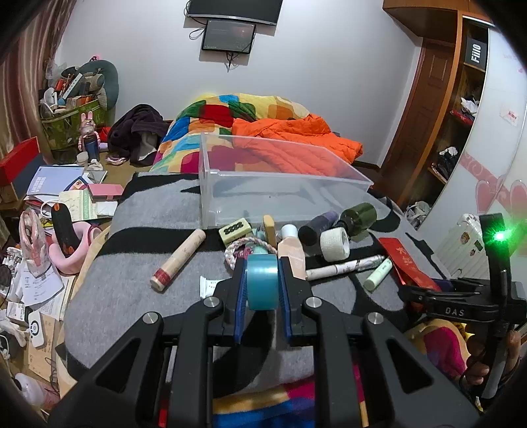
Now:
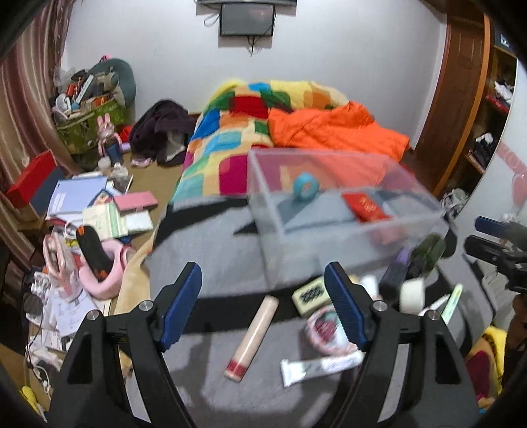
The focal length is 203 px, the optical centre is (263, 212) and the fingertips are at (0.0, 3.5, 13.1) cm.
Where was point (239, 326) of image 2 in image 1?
[171, 250]
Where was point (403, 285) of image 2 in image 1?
[324, 232]
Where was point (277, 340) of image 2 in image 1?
[201, 264]
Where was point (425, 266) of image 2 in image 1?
[352, 225]
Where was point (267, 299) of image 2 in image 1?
[197, 231]
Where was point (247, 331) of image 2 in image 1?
[176, 250]
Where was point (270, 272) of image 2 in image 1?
[205, 218]
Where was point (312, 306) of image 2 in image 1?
[231, 235]
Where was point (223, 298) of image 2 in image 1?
[163, 229]
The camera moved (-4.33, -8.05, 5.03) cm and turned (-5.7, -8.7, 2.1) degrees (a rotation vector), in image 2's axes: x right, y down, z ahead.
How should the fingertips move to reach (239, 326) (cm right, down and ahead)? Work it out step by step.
Match in image 1: (171, 250)
Lens distortion: too large to triangulate
Depth ~ 16.2 cm
Right of the camera ~ -2.2 cm
Down from the camera ~ 10.3 cm
From the fingertips = (right, down, depth) - fingertips = (-2.2, 10.3, 16.2) - (0.0, 3.5, 13.1) = (-2.2, 6.8, 3.1) cm
Would closing now pinch that exact spot? no
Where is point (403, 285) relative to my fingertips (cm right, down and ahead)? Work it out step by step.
Match in image 1: (324, 232)
Lens distortion: too large to triangulate
Depth ~ 16.7 cm
Right of the camera ~ 14.8 cm
Down from the camera ~ 7.7 cm
From the fingertips = (right, down, depth) - fingertips = (14.8, 7.7, 16.7) - (0.0, 3.5, 13.1) = (14.8, 4.2, 3.6) cm
Would closing now pinch that exact spot? no
